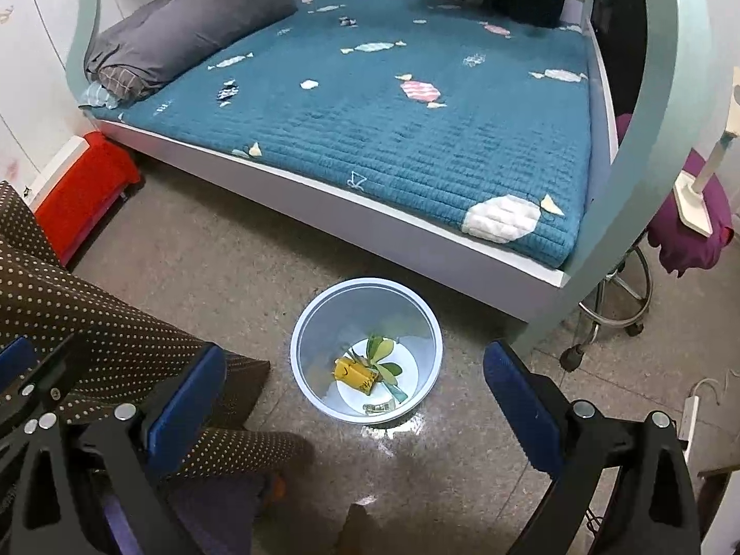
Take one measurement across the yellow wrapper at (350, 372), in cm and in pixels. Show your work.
Physical size ≈ 9.3 cm
Endpoints: (335, 365), (373, 384)
Apparent size = √((373 - 335)² + (384 - 365)²) = 42 px
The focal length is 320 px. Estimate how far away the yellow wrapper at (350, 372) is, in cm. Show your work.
Depth = focal length × physical size / apparent size = 320 × 9.3 / 42 = 70.9 cm
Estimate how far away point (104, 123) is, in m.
1.001
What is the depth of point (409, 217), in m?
0.443
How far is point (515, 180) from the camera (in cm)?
39.4
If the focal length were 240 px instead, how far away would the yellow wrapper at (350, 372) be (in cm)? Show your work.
Depth = focal length × physical size / apparent size = 240 × 9.3 / 42 = 53.1 cm
